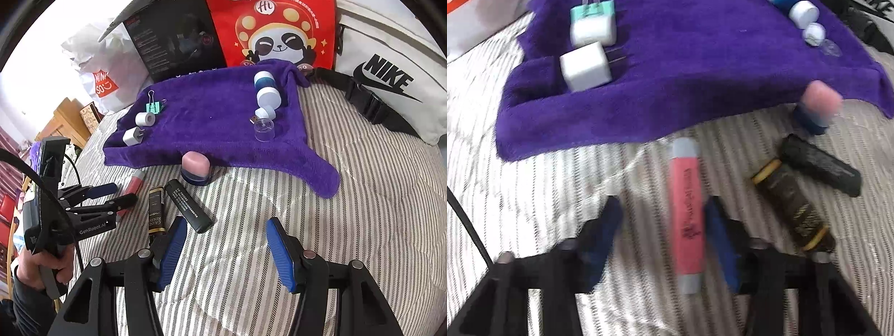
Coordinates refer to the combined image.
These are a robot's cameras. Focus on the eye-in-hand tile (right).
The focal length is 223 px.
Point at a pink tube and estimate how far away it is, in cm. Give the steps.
Pixel: (687, 215)
Endpoints: (670, 216), (703, 215)
Apparent size = √((703 − 670)² + (216 − 215)²) = 33 px
Real size ≈ 1.7 cm
Depth = focal length × real size / apparent size = 223 × 1.7 / 33 = 11.5 cm
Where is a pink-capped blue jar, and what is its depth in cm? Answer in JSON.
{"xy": [816, 108], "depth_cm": 12.4}
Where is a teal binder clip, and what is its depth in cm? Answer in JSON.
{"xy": [592, 8], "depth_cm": 18.1}
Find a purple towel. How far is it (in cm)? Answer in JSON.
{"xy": [684, 56], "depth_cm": 17.1}
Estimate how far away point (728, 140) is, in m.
0.14
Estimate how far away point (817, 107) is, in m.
0.12
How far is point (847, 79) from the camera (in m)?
0.13
